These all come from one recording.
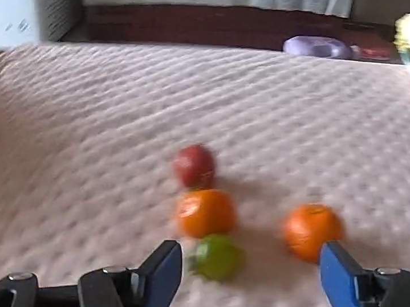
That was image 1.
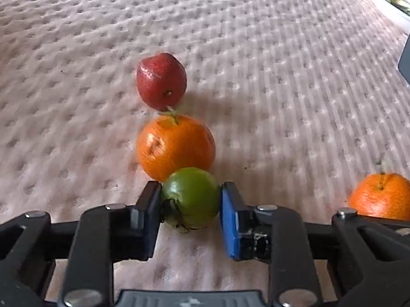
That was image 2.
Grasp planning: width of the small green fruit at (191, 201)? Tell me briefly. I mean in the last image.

Somewhere near 0.022 m.

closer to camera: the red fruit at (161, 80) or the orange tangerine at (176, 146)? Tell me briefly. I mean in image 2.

The nearer one is the orange tangerine.

